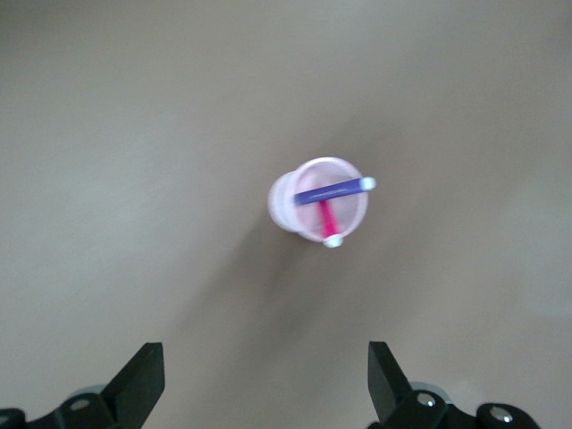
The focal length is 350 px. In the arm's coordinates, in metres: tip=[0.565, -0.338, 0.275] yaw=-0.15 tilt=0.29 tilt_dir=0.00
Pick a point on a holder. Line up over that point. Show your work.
Holder: pixel (308, 222)
Going straight down, the gripper lands at: (216, 258)
Error right in the image ≈ 0.098 m
Error up in the image ≈ 0.046 m
Image right, in the arm's axes = (cos(yaw), sin(yaw)) = (cos(-0.15), sin(-0.15)) = (0.989, -0.149)
Image up, in the arm's axes = (-sin(yaw), cos(yaw)) = (0.149, 0.989)
Move = error right · image right + error up · image up = 0.098 · (0.989, -0.149) + 0.046 · (0.149, 0.989) = (0.104, 0.031) m
New position = tip + move = (0.565, -0.338) + (0.104, 0.031) = (0.669, -0.307) m
Distance to move = √(0.104² + 0.031²) = 0.109 m
Lined up already (within 0.02 m)? 0.109 ≥ 0.02, so no
